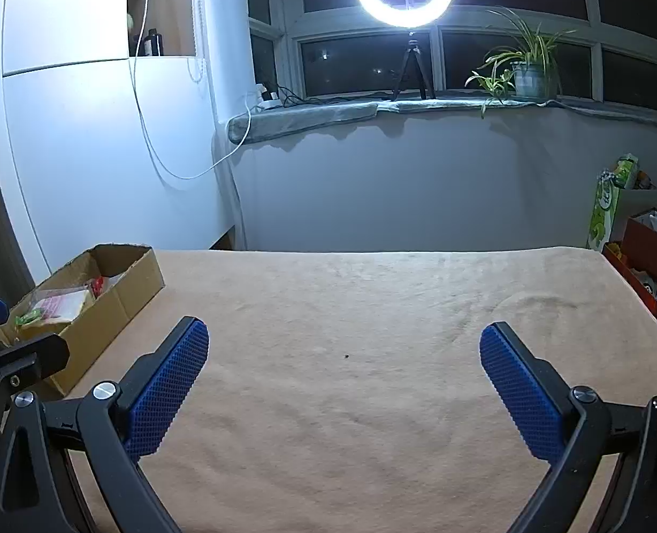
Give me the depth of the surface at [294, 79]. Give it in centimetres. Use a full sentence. The camera is separated from the surface at [294, 79] by 140.6cm.
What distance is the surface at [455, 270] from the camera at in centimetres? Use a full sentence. The camera sees the surface at [455, 270] at a depth of 41.6cm.
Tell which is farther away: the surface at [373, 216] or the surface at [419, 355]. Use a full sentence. Between the surface at [373, 216] and the surface at [419, 355], the one lying at greater depth is the surface at [373, 216].
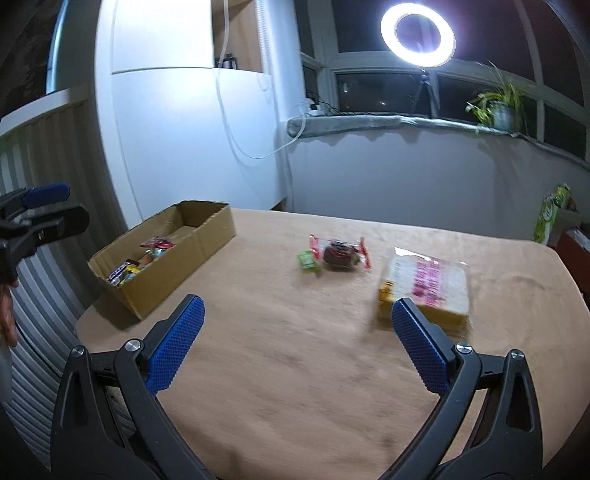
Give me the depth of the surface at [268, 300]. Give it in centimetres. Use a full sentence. The camera is separated from the surface at [268, 300] by 27.0cm.
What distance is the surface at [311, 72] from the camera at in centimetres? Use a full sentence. The camera sees the surface at [311, 72] at a depth of 116.7cm.
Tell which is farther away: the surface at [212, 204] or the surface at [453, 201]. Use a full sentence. Between the surface at [212, 204] and the surface at [453, 201], the one lying at greater depth is the surface at [453, 201].
